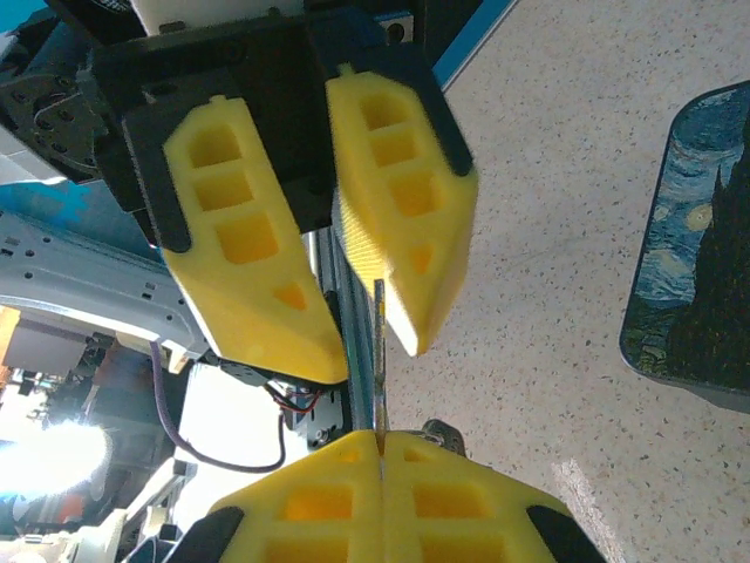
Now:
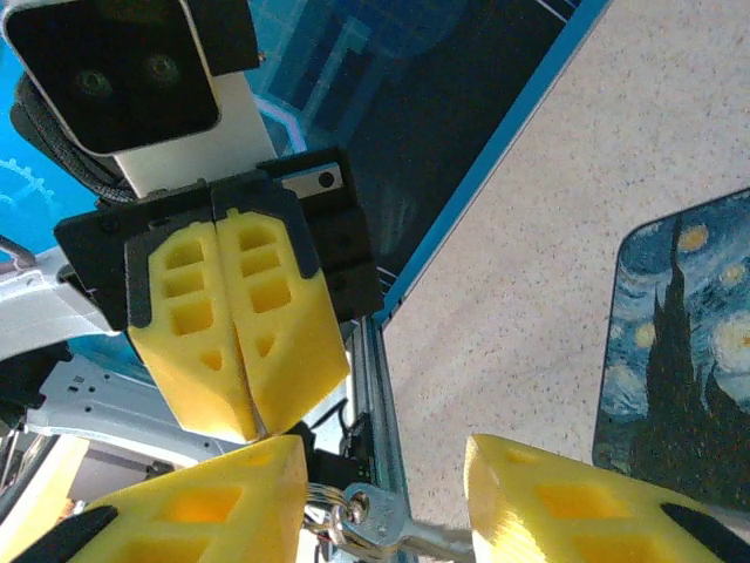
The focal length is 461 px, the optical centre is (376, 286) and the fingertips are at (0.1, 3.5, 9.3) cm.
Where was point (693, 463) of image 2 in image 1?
[742, 350]
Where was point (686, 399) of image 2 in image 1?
[743, 288]
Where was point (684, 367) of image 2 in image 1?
[747, 254]
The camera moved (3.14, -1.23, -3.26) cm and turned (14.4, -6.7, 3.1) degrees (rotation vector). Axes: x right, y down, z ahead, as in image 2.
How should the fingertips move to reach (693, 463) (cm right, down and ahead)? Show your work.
Same point in image 1: (742, 350)
Lens distortion: small
With the camera's turn undone = (742, 350) rotated by (-14.4, 6.7, -3.1) degrees = (878, 464)
Disparity in x = 878 − 693 = 185 px
Pixels from centre = 878 − 376 = 502 px
Depth = (focal length × move right − pixels from centre × move ahead) / disparity = (461 × 3.14 − 502 × (-3.26)) / 185 = (1447.54 − (-1636.52)) / 185 = 3084.06 / 185 = 16.7 cm
Right of the camera = (x − centre x) × depth / focal length = (693 − 376) × 16.7 / 461 = 11.5 cm
Down from the camera = (y − centre y) × depth / focal length = (463 − 286) × 16.7 / 461 = 6.4 cm
Offset = (right, down, depth) − fingertips = (11.5, 6.4, 16.7) − (0.1, 3.5, 9.3) = (11.4, 2.9, 7.4) cm
Is that point where the fingertips would close? no
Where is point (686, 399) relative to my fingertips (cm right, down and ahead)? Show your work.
Same point in image 1: (743, 288)
Lens distortion: small
With the camera's turn undone = (743, 288) rotated by (-14.4, 6.7, -3.1) degrees = (857, 389)
Disparity in x = 857 − 686 = 171 px
Pixels from centre = 857 − 376 = 481 px
Depth = (focal length × move right − pixels from centre × move ahead) / disparity = (461 × 3.14 − 481 × (-3.26)) / 171 = (1447.54 − (-1568.06)) / 171 = 3015.6 / 171 = 17.6 cm
Right of the camera ≈ 12.0 cm
Down from the camera ≈ 4.4 cm
Offset = (right, down, depth) − fingertips = (12.0, 4.4, 17.6) − (0.1, 3.5, 9.3) = (11.9, 0.9, 8.3) cm
Is that point where the fingertips would close? no
